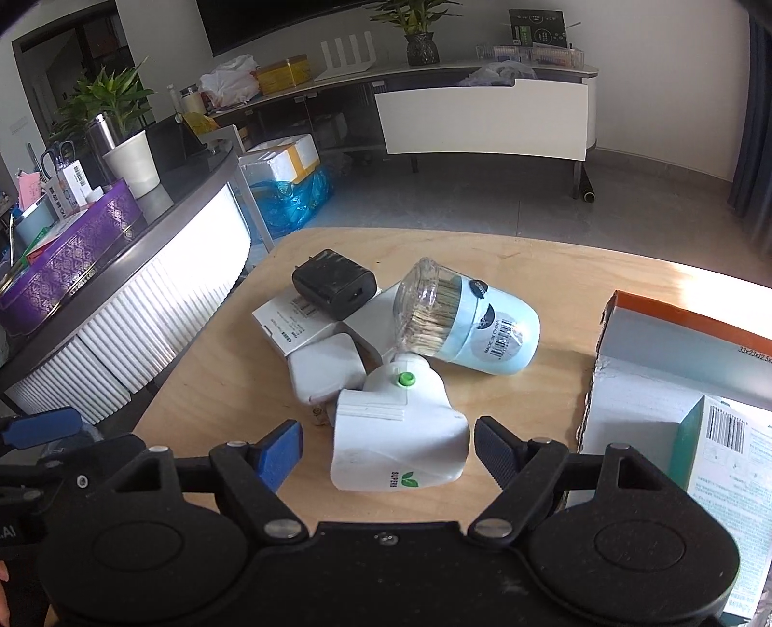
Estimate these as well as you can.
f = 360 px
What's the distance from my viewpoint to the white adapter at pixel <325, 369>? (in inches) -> Around 7.5 in.
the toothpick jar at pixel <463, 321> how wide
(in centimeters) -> 4.3 cm
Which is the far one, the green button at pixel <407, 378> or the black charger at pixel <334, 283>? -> Farther: the black charger
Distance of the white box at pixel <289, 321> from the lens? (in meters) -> Looks like 0.226 m.
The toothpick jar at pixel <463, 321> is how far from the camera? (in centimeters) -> I'd say 16.5 cm.
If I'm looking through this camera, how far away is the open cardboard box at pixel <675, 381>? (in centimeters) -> Approximately 16.1 cm.
